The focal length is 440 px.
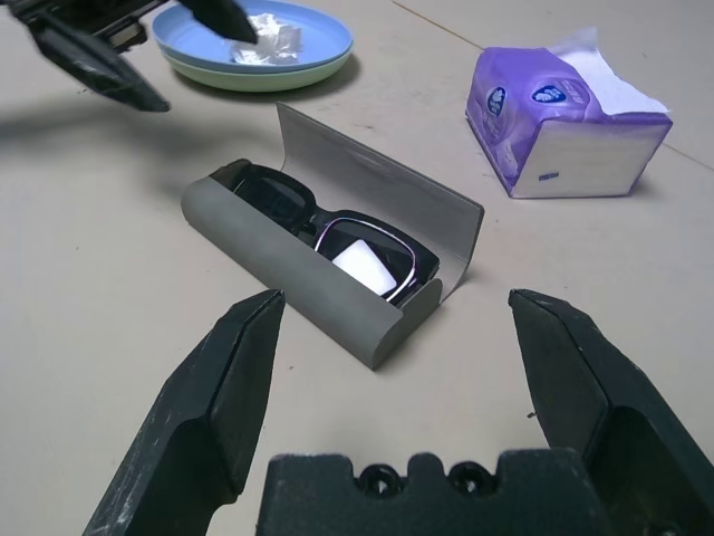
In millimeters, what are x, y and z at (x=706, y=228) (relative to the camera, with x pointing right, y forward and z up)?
(246, 299, 26)

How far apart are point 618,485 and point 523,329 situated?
4.3 cm

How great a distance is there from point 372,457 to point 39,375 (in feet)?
0.484

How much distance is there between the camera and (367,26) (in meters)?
0.548

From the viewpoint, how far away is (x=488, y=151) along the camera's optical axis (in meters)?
0.336

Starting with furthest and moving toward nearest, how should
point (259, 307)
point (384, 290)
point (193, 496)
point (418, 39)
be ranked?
point (418, 39) > point (384, 290) > point (259, 307) > point (193, 496)

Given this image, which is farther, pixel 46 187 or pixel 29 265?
pixel 46 187

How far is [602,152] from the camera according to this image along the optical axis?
28.8 cm

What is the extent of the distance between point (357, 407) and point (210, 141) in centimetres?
23.9

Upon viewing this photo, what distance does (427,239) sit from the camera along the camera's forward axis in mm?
248

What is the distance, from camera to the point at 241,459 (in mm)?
90

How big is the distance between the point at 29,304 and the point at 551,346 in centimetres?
23.5

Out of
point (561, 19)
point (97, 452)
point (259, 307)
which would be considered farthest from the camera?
point (561, 19)

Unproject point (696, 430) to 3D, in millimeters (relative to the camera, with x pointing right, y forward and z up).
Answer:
(153, 192, -73)

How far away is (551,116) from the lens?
269 mm

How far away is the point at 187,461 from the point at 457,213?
18.3cm

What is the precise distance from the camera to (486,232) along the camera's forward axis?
0.281m

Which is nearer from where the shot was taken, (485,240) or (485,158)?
(485,240)

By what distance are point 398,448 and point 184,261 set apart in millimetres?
151

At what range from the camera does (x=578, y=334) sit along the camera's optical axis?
94 millimetres

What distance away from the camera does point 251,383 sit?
0.098 metres

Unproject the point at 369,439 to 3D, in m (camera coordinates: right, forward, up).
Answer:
(0.008, 0.180, -0.071)
